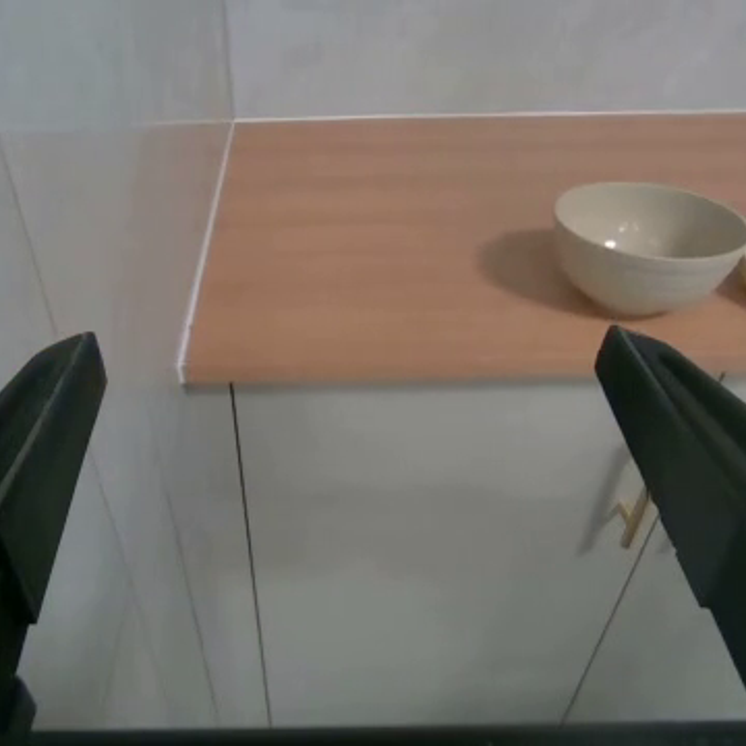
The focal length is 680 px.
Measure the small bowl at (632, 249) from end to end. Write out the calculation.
True size ≈ 14.0 cm
Opposite edges: (556, 249), (744, 249)
Size in the image = 744 - 556 = 188 px
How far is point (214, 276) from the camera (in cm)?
57.2
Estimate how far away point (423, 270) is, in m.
0.588
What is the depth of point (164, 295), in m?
0.453
